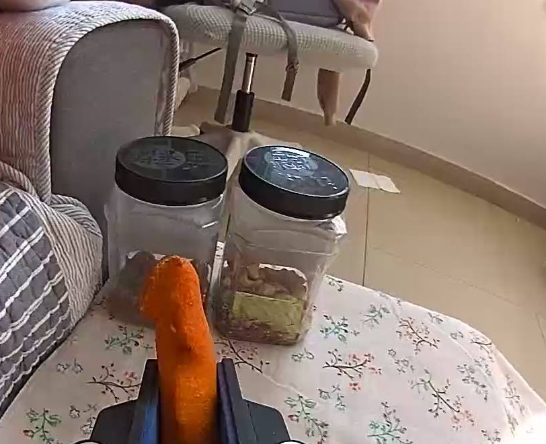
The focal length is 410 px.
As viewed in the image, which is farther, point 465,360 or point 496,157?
point 496,157

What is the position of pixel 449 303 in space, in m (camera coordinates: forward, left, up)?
(1.001, -0.468, -0.194)

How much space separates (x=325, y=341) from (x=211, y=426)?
336mm

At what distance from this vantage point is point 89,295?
1.167 ft

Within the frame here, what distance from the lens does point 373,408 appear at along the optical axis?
35.2cm

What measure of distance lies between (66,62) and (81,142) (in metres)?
0.079

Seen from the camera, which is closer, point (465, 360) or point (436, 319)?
point (465, 360)

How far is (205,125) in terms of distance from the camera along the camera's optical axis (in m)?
1.306

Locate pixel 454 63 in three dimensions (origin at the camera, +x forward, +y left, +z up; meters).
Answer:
(1.529, -0.777, 0.665)

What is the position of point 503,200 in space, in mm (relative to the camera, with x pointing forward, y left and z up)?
(1705, -1076, 129)

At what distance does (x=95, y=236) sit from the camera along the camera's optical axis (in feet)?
1.122

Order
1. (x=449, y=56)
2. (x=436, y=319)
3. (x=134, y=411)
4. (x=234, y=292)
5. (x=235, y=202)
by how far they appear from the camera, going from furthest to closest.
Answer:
(x=449, y=56), (x=436, y=319), (x=234, y=292), (x=235, y=202), (x=134, y=411)

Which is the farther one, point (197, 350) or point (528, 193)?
point (528, 193)

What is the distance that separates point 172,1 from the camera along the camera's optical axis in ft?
3.098

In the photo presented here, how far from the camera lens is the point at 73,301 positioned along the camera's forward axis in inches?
12.99

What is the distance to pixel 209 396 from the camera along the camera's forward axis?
0.313 ft

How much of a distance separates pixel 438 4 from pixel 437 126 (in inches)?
20.61

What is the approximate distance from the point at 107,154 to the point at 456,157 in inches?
66.06

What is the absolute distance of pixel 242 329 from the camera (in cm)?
38.3

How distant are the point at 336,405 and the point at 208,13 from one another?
0.730 meters

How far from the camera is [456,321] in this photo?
0.493m

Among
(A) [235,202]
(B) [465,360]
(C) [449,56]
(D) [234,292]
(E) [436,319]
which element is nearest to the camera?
(A) [235,202]

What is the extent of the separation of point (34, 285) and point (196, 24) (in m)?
0.650
